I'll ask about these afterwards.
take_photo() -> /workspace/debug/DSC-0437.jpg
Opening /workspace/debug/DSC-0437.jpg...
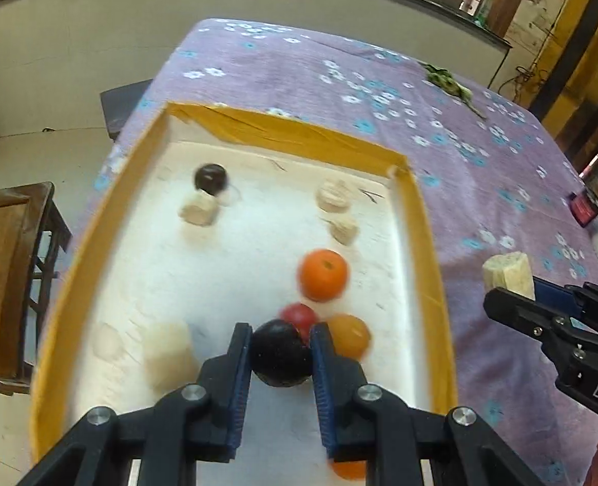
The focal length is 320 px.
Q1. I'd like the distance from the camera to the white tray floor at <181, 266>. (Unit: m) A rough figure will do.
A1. 0.20 meters from the camera.

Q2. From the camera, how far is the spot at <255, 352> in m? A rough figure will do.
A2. Roughly 0.11 meters from the viewpoint.

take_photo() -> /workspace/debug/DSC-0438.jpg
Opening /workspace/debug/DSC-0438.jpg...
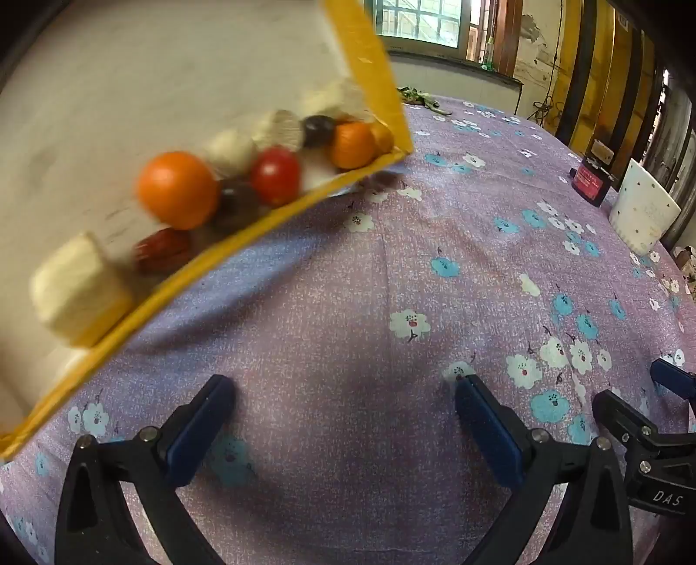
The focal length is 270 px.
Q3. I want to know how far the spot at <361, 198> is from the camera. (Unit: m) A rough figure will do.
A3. I'd say 0.19 meters.

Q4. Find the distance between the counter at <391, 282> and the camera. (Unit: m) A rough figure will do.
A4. The counter at <391, 282> sits about 0.15 meters away.

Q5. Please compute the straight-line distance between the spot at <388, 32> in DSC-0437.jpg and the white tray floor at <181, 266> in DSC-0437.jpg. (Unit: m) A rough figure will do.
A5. 1.32 meters or so.

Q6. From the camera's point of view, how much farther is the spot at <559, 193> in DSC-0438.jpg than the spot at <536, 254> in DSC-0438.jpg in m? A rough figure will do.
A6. 0.07 meters more distance.

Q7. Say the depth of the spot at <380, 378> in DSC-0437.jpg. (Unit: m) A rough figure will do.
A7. Its depth is about 0.20 meters.

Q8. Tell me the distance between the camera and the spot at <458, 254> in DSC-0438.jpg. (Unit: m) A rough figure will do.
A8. Looks like 0.16 meters.

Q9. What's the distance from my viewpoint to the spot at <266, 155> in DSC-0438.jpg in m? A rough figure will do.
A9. The depth is 0.12 meters.

